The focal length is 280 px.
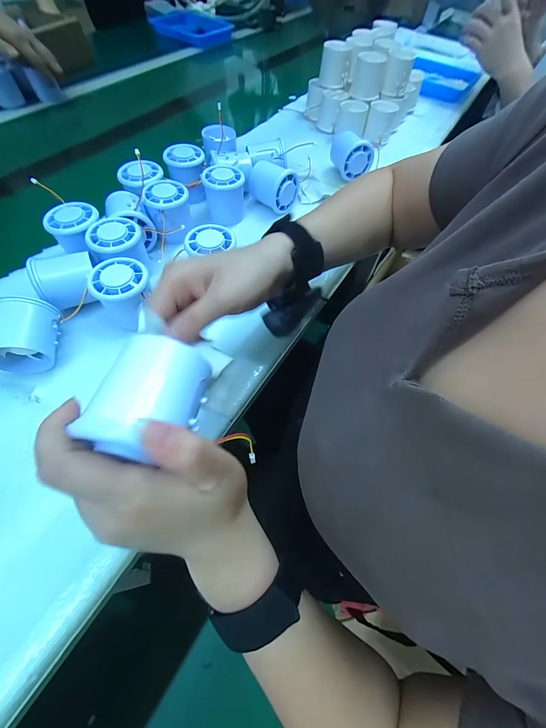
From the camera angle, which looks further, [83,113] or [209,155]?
[83,113]

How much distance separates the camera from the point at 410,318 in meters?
0.166

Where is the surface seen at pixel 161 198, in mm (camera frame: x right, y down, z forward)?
(-135, -200, 335)

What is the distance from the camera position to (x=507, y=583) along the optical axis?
0.313ft

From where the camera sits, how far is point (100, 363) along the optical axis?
28.4cm

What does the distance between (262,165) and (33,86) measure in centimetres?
58.1

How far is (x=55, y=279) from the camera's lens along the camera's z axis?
0.922ft

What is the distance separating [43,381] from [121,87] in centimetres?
85.0

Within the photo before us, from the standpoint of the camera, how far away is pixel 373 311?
18.9 centimetres

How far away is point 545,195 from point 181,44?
116.2cm

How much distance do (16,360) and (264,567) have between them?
0.971 ft

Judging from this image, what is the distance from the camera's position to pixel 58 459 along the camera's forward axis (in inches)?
4.37

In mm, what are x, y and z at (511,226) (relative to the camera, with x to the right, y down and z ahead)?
(117, -67, 136)

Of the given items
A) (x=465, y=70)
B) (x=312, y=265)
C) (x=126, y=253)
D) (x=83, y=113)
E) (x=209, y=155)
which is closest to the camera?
(x=312, y=265)

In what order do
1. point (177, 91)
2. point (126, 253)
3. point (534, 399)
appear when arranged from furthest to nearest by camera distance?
point (177, 91) > point (126, 253) > point (534, 399)

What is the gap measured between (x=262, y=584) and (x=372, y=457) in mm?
94

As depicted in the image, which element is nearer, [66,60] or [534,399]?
[534,399]

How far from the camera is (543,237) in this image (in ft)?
0.413

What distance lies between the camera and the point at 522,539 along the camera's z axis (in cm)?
9.5

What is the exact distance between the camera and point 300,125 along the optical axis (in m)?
0.580

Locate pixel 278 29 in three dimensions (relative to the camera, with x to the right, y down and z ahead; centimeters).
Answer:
(2.0, -120.2, 100.0)

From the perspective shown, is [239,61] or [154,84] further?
[239,61]

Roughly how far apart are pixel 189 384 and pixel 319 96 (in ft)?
2.304
